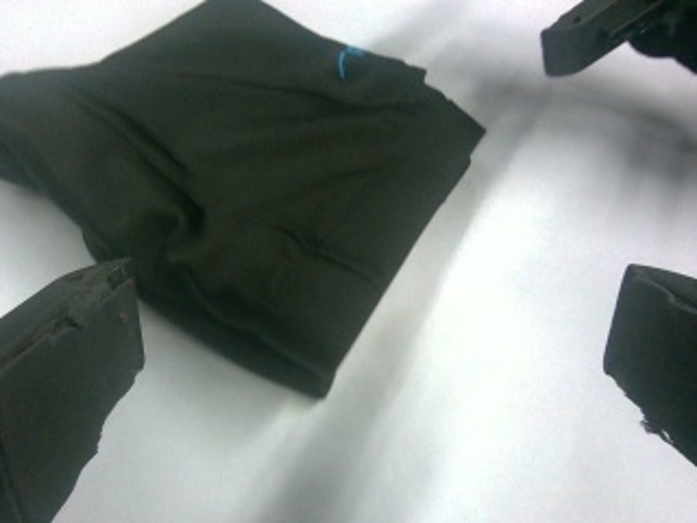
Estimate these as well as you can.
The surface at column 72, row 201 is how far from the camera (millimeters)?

I'd estimate 150 mm.

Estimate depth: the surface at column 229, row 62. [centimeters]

It's roughly 24.0 cm from the lens.

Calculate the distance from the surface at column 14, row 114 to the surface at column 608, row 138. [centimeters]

Best guess: 32.0 cm.

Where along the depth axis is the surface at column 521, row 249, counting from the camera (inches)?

The camera is 9.2 in from the surface at column 521, row 249.

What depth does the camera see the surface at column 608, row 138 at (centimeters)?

30.7 cm.

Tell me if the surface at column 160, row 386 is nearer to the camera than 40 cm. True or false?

True

